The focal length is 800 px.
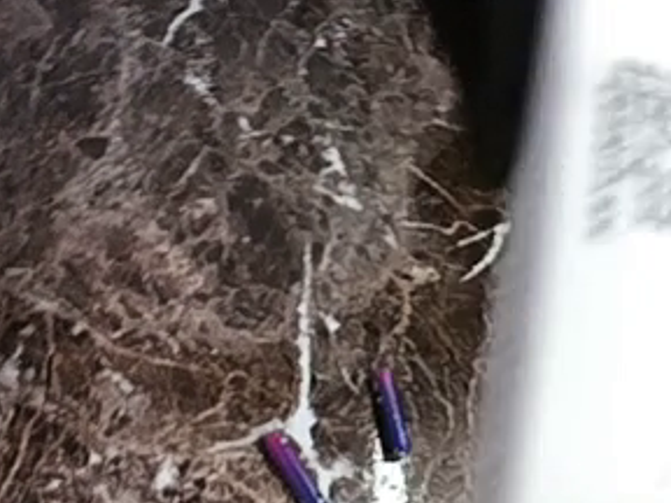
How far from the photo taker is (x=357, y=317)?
1.320ft

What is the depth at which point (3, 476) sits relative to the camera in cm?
30.8

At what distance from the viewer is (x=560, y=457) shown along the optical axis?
0.300 ft

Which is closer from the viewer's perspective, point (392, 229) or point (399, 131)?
point (392, 229)

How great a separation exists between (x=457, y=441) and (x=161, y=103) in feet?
0.786

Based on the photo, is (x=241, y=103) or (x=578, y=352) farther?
(x=241, y=103)

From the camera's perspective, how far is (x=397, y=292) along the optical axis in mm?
418

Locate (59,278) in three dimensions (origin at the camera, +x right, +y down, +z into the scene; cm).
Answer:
(-13.0, 1.4, 36.3)

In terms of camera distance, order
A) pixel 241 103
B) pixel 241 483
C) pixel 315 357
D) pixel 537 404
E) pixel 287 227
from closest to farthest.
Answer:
pixel 537 404, pixel 241 483, pixel 315 357, pixel 287 227, pixel 241 103

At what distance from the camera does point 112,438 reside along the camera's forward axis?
332 mm

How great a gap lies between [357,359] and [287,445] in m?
0.064

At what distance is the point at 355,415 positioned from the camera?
0.373 metres

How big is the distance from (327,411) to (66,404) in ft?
0.390

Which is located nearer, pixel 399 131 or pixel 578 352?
pixel 578 352

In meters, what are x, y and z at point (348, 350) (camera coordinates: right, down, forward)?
(0.006, 0.048, 0.391)

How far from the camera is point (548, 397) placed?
0.093 metres

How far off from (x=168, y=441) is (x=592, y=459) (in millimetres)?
275

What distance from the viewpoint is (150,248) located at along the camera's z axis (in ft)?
1.270

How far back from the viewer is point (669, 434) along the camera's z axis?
0.092 metres

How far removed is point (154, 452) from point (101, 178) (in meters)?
0.144

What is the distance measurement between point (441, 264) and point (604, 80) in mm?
334

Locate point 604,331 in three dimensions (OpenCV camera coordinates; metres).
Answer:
(0.033, 0.010, 0.095)

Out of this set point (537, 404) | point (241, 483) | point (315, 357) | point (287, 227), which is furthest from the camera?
point (287, 227)
